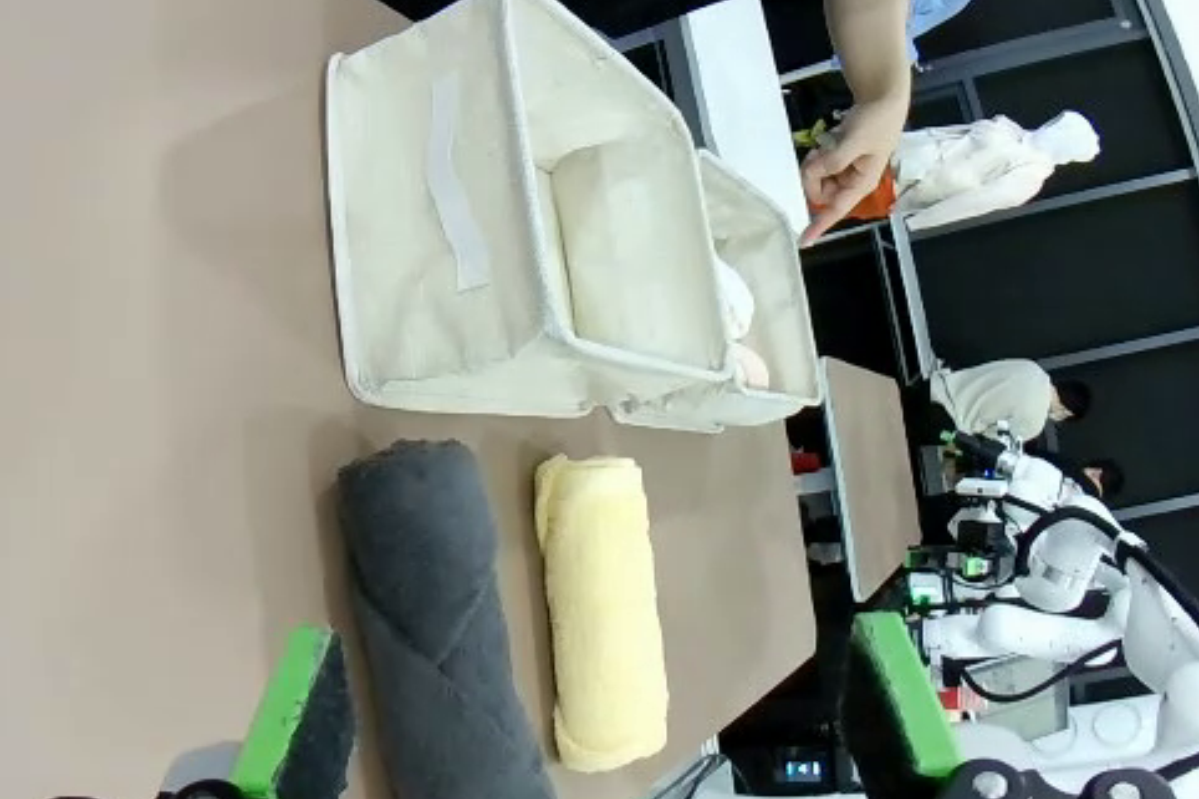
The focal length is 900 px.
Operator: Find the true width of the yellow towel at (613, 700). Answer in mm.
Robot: 73 millimetres, roughly.
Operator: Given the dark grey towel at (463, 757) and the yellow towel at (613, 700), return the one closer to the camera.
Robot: The dark grey towel is closer.
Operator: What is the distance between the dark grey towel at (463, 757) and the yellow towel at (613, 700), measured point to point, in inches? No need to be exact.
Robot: Straight line: 7 inches.
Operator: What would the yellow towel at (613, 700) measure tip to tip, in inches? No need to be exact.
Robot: That's around 8 inches.
